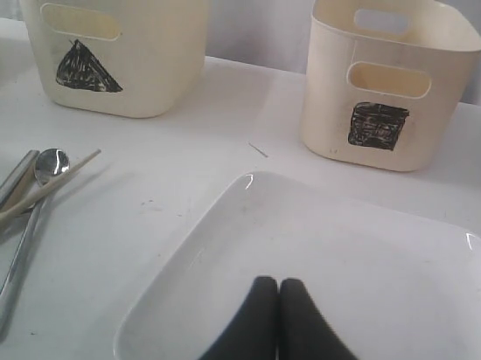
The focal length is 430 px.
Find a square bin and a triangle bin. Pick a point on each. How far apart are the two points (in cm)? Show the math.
Square bin: at (385, 87), depth ≈ 45.4 cm
Triangle bin: at (123, 52), depth ≈ 47.5 cm
Gap across the image ≈ 28.4 cm
Depth gap = 47.5 − 45.4 = 2.1 cm
Total distance = √(gap across the image² + depth gap²) = √(28.4² + 2.1²) = 28.5 cm
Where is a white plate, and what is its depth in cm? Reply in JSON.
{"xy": [367, 263], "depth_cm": 37.0}
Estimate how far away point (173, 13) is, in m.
0.483
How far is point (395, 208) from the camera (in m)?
0.442
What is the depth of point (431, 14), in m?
0.597
